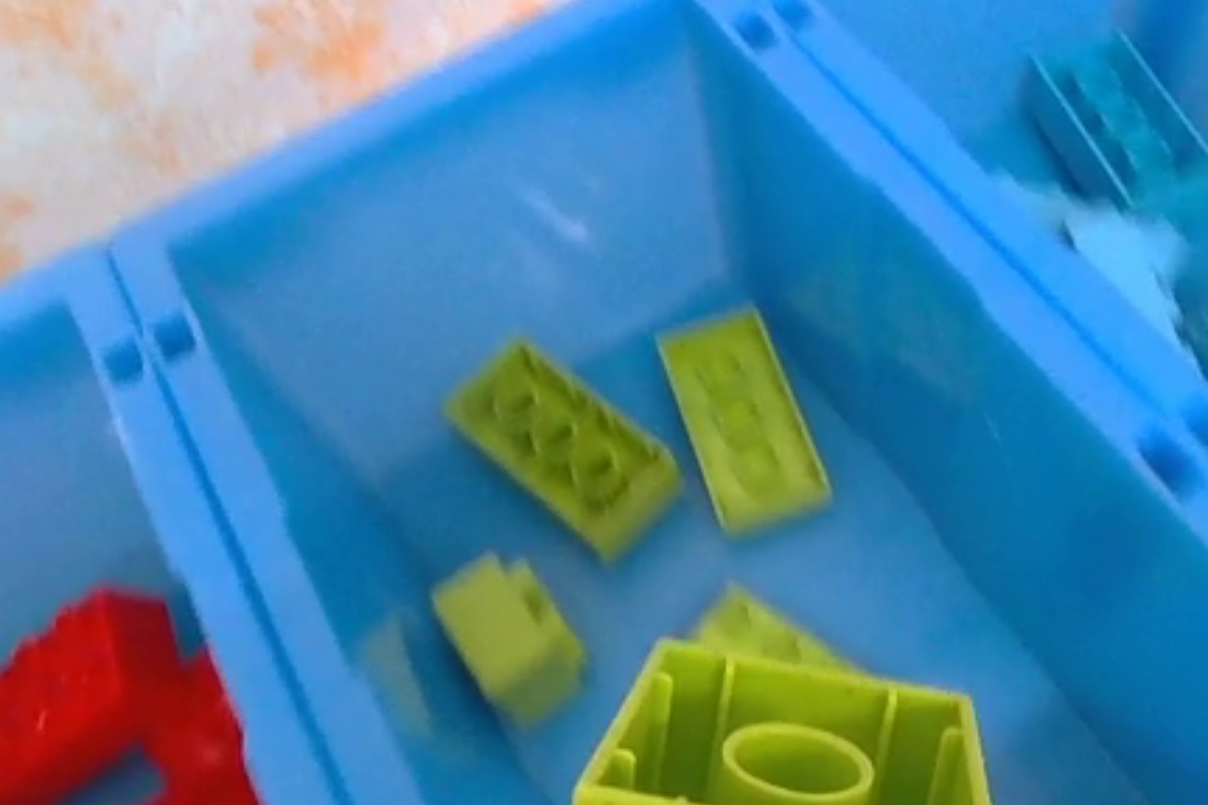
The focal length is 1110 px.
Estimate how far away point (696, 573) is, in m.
0.308
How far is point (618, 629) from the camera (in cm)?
30.2
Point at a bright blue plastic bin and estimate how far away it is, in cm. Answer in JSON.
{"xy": [37, 483], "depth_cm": 26.1}
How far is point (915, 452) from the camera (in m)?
0.290
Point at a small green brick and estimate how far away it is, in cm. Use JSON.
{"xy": [606, 478], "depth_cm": 30.2}
